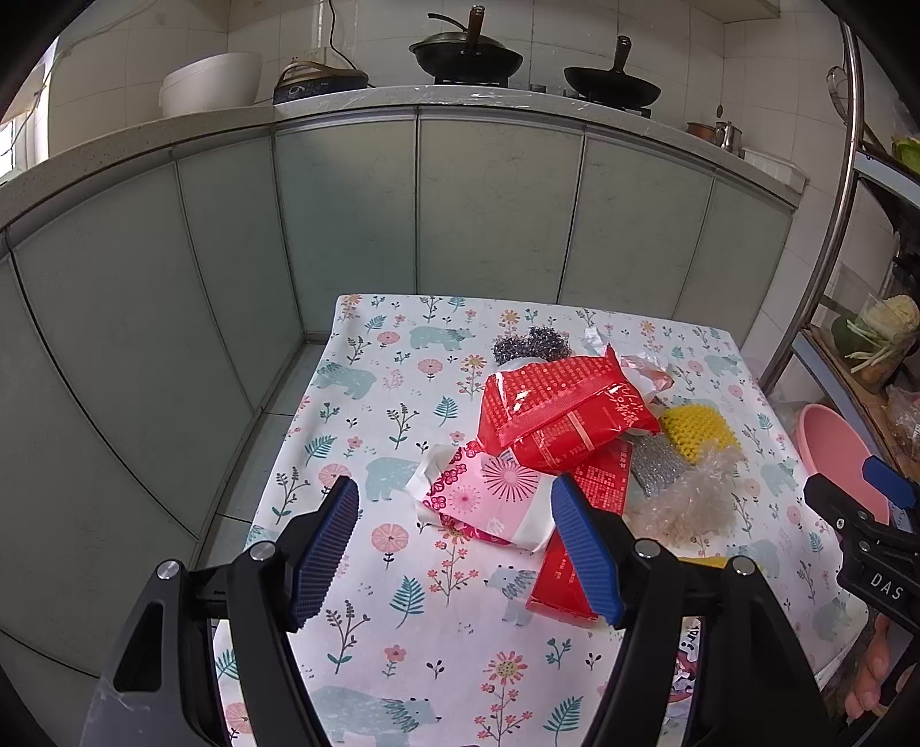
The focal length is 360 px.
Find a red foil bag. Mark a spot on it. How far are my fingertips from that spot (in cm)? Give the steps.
Where the fingertips would meet: pixel (457, 483), depth: about 13.1 cm
Red foil bag: pixel (557, 411), depth: about 21.3 cm
Ahead = object depth - fingertip depth = 21.3 - 13.1 = 8.2 cm
Right of the fingertips: about 6.1 cm
Down from the fingertips: about -2.2 cm
Distance = sqrt(ahead^2 + right^2 + down^2) = sqrt(8.2^2 + 6.1^2 + (-2.2)^2) = 10.5 cm
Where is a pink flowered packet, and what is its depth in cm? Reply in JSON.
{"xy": [496, 496], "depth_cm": 18.8}
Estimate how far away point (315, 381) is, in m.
0.294
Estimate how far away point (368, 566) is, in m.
0.190
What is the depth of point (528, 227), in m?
0.828
